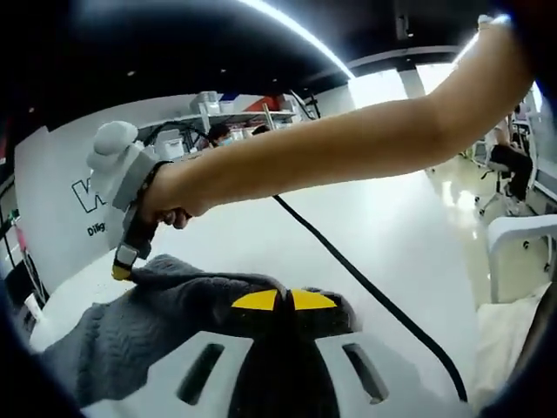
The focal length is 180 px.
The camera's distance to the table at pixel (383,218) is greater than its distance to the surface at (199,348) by nineteen centimetres.
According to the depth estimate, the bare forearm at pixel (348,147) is twelve centimetres from the camera.
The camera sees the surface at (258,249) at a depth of twenty-seven centimetres.
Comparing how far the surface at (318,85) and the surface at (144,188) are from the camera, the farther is the surface at (318,85).
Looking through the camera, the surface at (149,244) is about seventeen centimetres away.
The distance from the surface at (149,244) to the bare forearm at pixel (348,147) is twenty-two centimetres.
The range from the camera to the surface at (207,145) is two hundred sixty-three centimetres.
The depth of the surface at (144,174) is thirteen centimetres.
